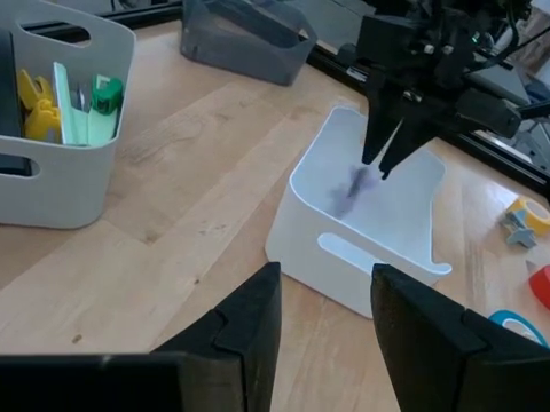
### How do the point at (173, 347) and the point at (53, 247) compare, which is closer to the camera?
the point at (173, 347)

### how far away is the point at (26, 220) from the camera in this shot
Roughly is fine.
That's 259 millimetres.

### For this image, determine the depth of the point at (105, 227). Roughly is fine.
Somewhere near 288 millimetres.

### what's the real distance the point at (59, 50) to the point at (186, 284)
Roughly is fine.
Roughly 254 millimetres.

